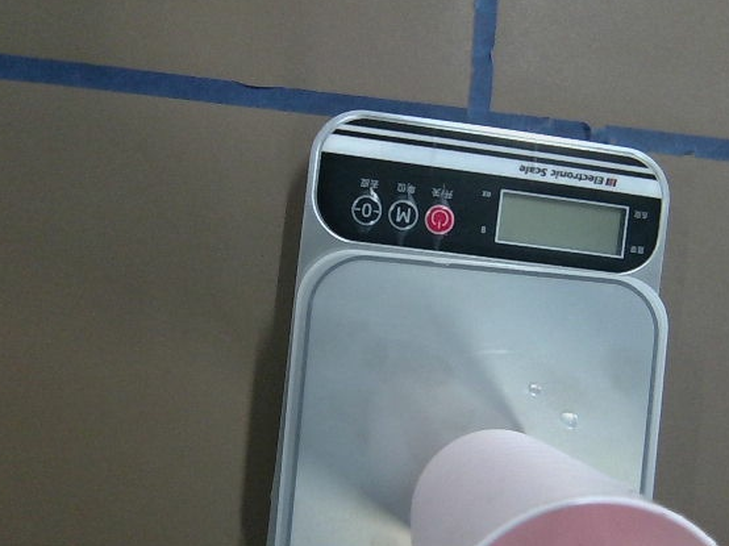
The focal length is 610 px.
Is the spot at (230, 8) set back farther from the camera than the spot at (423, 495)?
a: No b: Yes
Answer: b
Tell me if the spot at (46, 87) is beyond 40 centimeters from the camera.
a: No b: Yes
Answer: a
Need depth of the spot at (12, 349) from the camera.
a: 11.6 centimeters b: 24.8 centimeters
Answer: b
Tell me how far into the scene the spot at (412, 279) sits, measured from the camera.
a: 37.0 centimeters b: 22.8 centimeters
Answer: b
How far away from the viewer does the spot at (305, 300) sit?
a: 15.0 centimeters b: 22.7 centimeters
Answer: b
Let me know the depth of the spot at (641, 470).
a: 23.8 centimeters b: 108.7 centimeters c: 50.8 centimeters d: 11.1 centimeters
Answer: a
